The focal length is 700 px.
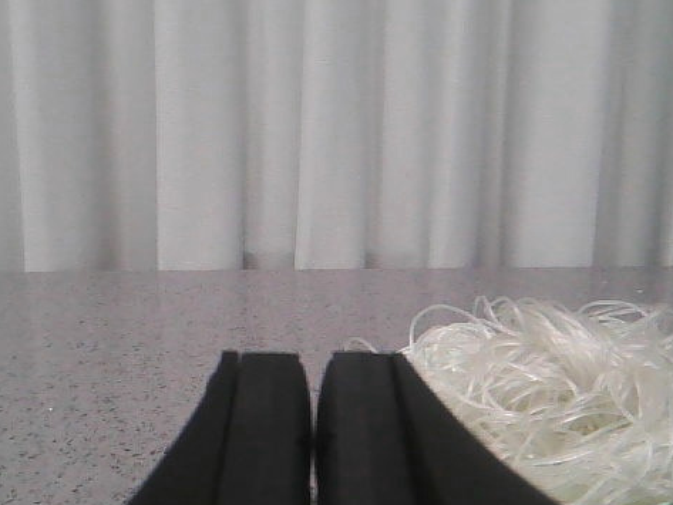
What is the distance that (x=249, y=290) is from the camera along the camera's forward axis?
2.112 feet

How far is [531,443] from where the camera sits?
30.7 cm

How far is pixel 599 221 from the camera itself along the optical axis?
766 millimetres

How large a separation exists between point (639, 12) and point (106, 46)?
1.797 feet

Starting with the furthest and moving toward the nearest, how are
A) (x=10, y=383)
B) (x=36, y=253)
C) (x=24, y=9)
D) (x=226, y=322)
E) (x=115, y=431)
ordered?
(x=36, y=253), (x=24, y=9), (x=226, y=322), (x=10, y=383), (x=115, y=431)

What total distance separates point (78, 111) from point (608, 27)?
1.753 feet

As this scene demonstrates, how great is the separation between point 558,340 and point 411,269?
15.82 inches

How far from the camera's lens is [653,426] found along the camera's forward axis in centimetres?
29.6

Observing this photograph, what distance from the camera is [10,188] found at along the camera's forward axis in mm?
712

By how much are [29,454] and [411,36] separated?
0.537 metres

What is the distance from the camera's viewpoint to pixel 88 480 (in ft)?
1.086

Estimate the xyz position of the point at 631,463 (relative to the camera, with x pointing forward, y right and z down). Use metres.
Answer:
(0.289, 0.119, 0.085)

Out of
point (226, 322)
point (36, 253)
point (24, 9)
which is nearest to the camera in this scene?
point (226, 322)

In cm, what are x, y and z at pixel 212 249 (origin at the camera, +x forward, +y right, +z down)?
(72.1, -12.9, -0.3)

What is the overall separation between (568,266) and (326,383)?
69.1 centimetres

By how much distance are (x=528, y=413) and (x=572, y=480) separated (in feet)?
0.118

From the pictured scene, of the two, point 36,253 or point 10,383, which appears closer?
point 10,383

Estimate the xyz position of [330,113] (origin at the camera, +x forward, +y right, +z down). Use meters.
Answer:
(0.700, -0.006, -0.140)

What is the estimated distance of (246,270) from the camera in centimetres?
71.3

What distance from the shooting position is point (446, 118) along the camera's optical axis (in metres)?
0.708

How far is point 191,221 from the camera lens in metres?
0.707

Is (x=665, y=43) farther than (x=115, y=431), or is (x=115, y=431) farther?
(x=665, y=43)

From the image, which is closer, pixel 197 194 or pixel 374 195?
pixel 197 194
